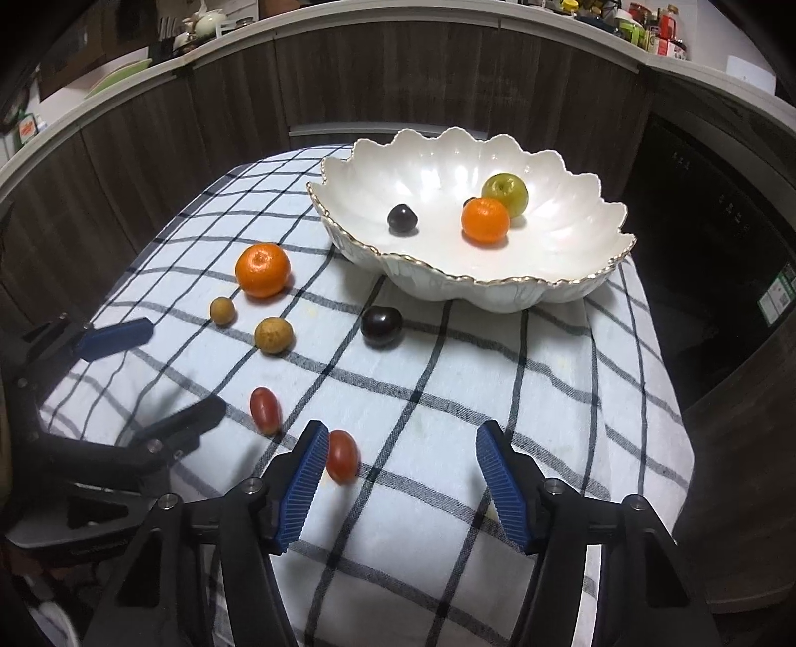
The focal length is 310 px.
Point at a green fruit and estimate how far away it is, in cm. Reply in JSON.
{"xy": [504, 187], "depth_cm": 25.4}
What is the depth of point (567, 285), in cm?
16.1
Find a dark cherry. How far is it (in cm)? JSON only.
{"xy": [379, 324], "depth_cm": 19.6}
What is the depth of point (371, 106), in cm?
64.1
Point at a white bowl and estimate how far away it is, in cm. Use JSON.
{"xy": [565, 246], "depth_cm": 25.1}
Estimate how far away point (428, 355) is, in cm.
20.3
